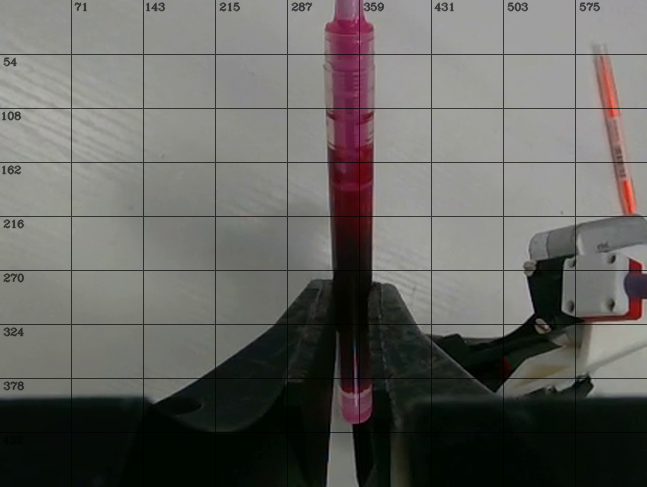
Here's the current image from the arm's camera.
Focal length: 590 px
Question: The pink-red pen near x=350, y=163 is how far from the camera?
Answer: 11.8 cm

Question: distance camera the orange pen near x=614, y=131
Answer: 41.6 cm

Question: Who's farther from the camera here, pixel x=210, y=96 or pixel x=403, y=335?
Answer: pixel x=210, y=96

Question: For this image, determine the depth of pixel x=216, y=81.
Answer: 30.3 cm

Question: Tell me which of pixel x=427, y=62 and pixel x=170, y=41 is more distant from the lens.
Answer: pixel x=427, y=62

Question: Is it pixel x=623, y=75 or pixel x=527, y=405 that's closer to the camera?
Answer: pixel x=527, y=405

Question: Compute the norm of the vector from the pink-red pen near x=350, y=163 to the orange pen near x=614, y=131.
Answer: 37.1 cm

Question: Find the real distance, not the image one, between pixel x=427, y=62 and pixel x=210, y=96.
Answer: 13.5 cm

